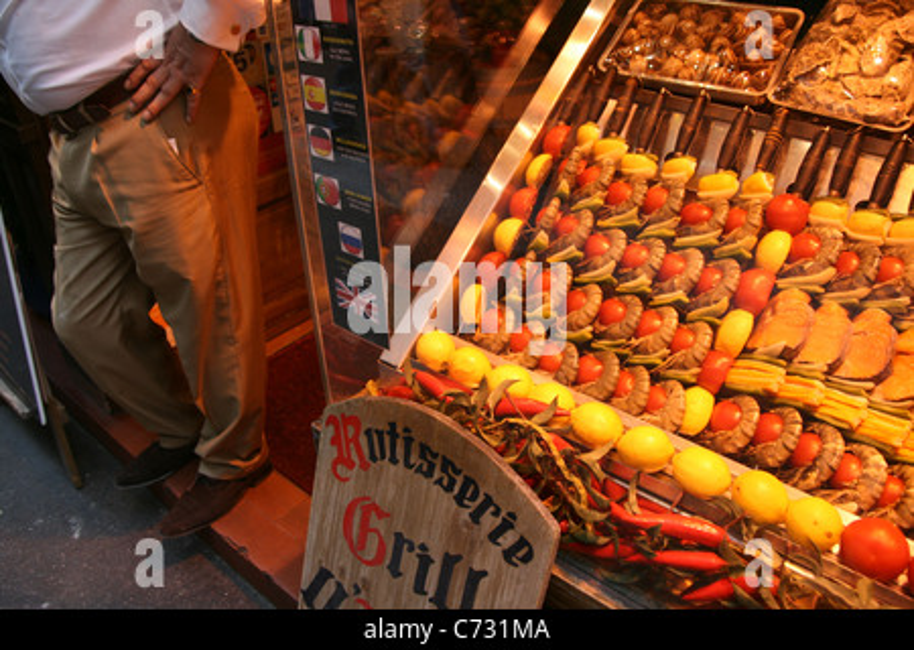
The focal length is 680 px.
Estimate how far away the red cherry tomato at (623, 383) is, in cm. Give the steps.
Endpoints: (627, 369), (618, 397)
True size ~ 6.6 cm
Size in pixels = sqrt((627 - 618)**2 + (397 - 369)**2) = 29 px
Depth = focal length * true size / size in pixels = 680 * 6.6 / 29 = 154.8 cm
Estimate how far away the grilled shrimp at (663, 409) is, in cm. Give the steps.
Endpoints: (675, 381), (661, 427)
True size ~ 10.4 cm
Size in pixels = sqrt((675 - 661)**2 + (427 - 381)**2) = 48 px
Depth = focal length * true size / size in pixels = 680 * 10.4 / 48 = 147.3 cm
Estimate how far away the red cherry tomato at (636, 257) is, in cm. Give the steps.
Endpoints: (622, 256), (648, 256)
True size ~ 6.5 cm
Size in pixels = 648 - 622 = 26 px
Depth = focal length * true size / size in pixels = 680 * 6.5 / 26 = 170.0 cm
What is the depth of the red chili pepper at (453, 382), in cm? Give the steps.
Endpoints: (429, 371), (470, 393)
True size ~ 10.5 cm
Size in pixels = sqrt((470 - 429)**2 + (393 - 371)**2) = 47 px
Depth = focal length * true size / size in pixels = 680 * 10.5 / 47 = 151.9 cm
